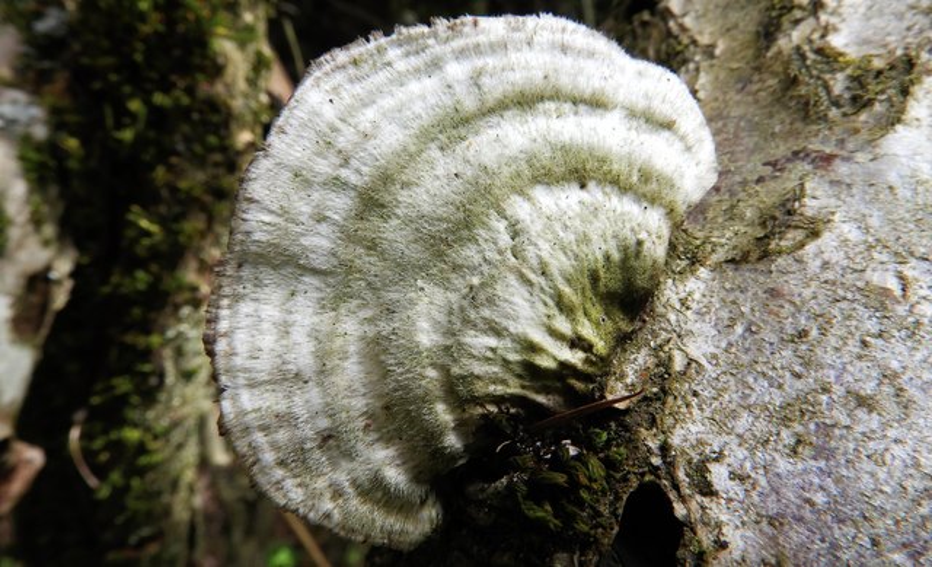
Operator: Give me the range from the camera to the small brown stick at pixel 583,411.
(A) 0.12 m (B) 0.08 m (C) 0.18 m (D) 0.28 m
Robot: B
